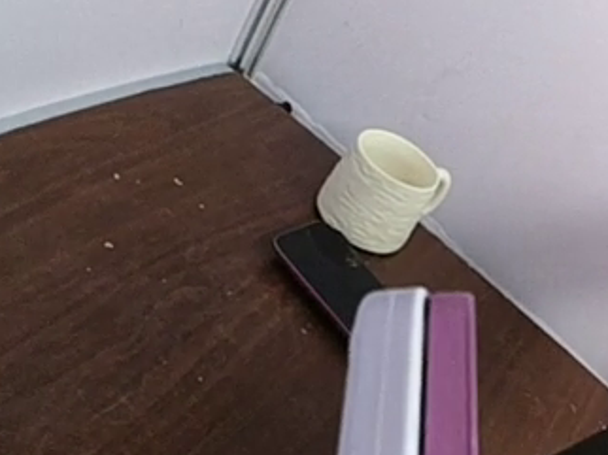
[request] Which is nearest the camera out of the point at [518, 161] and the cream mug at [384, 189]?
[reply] the cream mug at [384, 189]
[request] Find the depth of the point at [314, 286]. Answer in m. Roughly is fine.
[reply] about 0.54 m
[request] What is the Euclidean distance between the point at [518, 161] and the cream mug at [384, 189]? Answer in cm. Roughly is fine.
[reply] about 19 cm
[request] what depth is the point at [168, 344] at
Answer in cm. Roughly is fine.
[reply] about 45 cm
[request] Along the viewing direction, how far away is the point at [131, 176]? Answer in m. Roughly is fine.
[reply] about 0.57 m
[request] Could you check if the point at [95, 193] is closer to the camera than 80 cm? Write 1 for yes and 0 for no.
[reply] 1
